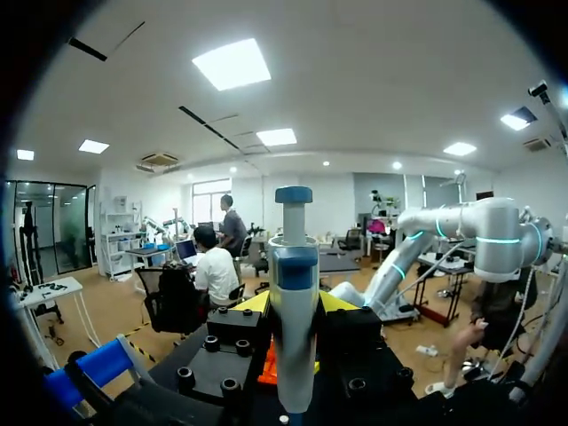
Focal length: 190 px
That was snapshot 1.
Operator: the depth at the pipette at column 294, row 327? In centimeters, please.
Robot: 8 centimeters.
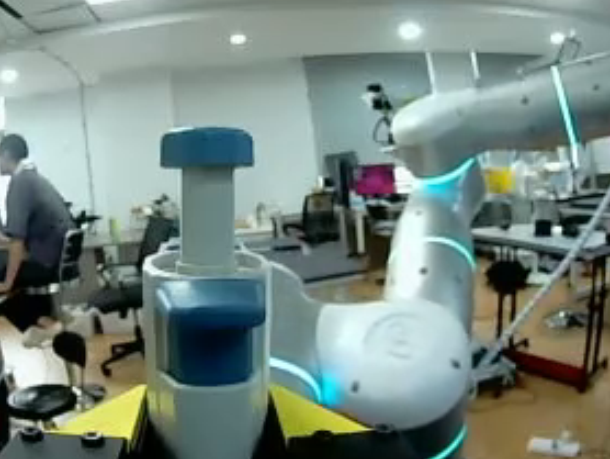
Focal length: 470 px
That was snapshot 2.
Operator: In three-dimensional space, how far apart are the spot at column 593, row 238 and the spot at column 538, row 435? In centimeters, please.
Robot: 102 centimeters.
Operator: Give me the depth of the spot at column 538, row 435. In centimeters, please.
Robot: 173 centimeters.
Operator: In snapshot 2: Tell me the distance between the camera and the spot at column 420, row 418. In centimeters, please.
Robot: 28 centimeters.
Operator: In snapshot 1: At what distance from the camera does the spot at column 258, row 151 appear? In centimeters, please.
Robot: 371 centimeters.
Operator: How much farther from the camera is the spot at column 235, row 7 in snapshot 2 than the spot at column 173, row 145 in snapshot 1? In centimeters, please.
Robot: 81 centimeters.
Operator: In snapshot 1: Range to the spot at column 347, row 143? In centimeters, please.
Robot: 332 centimeters.
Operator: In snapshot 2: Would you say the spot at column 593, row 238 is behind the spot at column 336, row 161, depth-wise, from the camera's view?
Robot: No.
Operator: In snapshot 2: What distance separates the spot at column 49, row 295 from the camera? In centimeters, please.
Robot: 221 centimeters.
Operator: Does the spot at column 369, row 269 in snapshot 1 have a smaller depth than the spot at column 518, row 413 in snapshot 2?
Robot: No.
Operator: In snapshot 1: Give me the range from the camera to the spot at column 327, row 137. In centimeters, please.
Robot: 305 centimeters.
